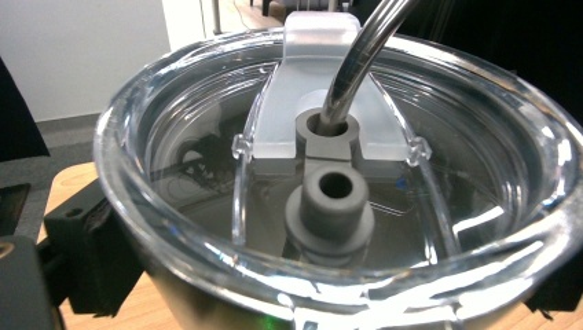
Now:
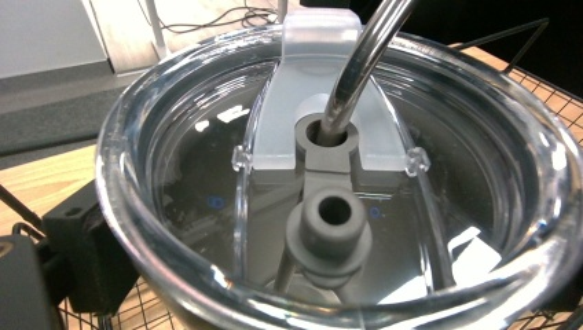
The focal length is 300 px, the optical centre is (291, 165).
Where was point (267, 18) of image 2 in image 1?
hidden
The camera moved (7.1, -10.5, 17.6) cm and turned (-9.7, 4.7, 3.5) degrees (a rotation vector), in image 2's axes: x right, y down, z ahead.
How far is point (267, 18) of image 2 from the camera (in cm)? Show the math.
In image 1: hidden, so can't triangulate
Depth ~ 194.4 cm
